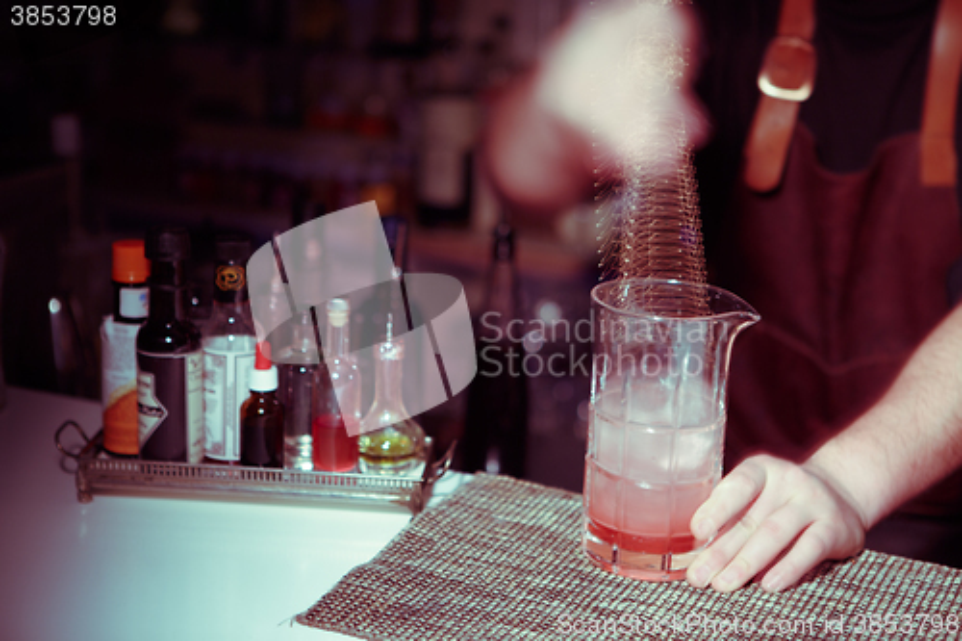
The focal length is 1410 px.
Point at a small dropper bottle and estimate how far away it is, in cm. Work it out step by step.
Pixel: (262, 416)
Edge pixels: (260, 466), (264, 343)
Apparent size = √((264 - 260)² + (466 - 343)²) = 123 px
Real size ≈ 7.7 cm
Distance = focal length × real size / apparent size = 1410 × 7.7 / 123 = 88.3 cm
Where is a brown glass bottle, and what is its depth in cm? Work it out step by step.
Pixel: (170, 357)
Edge pixels: (166, 230), (172, 459)
Apparent size = √((172 - 166)² + (459 - 230)²) = 229 px
Real size ≈ 14.2 cm
Distance = focal length × real size / apparent size = 1410 × 14.2 / 229 = 87.4 cm
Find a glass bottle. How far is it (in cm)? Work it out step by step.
Pixel: (499, 374)
Edge pixels: (493, 472), (505, 222)
Apparent size = √((505 - 493)² + (472 - 222)²) = 250 px
Real size ≈ 18.6 cm
Distance = focal length × real size / apparent size = 1410 × 18.6 / 250 = 104.9 cm
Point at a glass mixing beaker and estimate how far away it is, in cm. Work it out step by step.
Pixel: (657, 418)
Edge pixels: (633, 576), (672, 283)
Apparent size = √((672 - 633)² + (576 - 283)²) = 296 px
Real size ≈ 16.4 cm
Distance = focal length × real size / apparent size = 1410 × 16.4 / 296 = 78.1 cm
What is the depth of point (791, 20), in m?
1.261
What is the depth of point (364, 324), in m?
0.944
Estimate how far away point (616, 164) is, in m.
0.791
